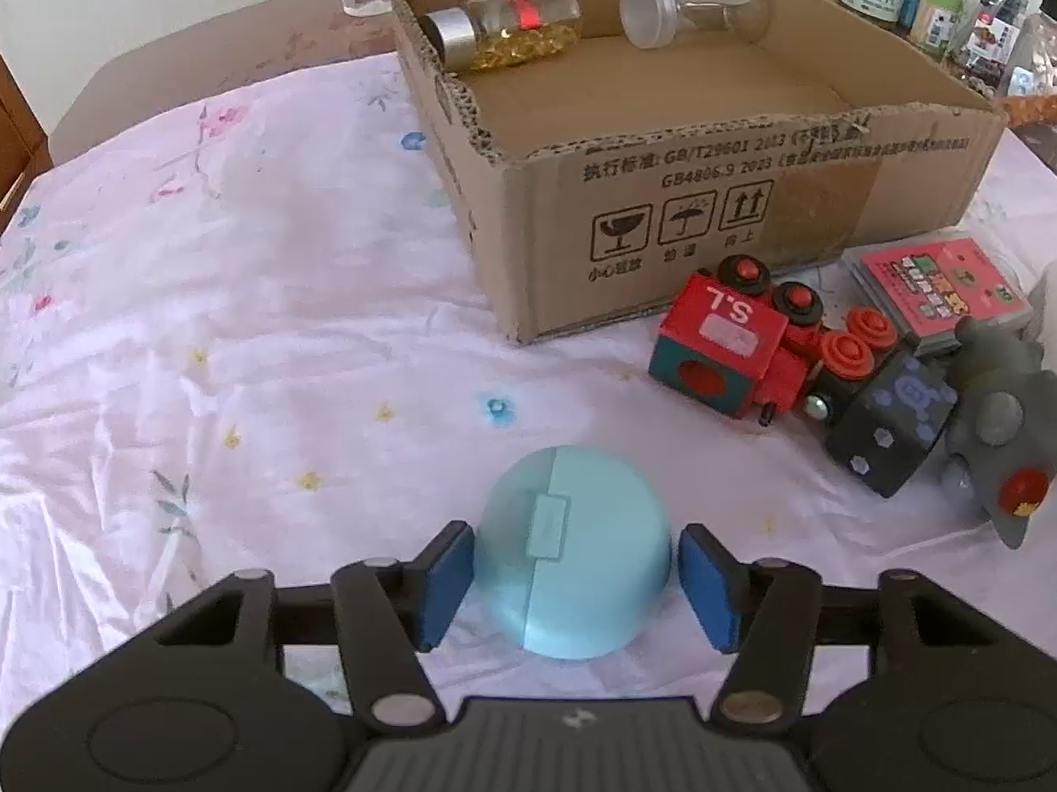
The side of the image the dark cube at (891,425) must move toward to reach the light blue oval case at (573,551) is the left.
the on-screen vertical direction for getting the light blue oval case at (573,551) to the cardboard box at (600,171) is up
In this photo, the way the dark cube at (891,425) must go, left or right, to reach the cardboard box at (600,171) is left.
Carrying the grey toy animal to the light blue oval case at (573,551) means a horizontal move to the left in the frame.
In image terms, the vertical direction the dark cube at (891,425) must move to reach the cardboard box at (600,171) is up.
